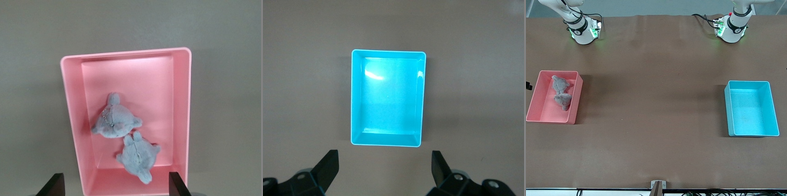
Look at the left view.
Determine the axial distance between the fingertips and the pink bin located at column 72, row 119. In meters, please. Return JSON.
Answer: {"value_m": 0.209}
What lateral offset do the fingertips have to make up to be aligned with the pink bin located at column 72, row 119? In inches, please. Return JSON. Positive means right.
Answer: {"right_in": -4.1}
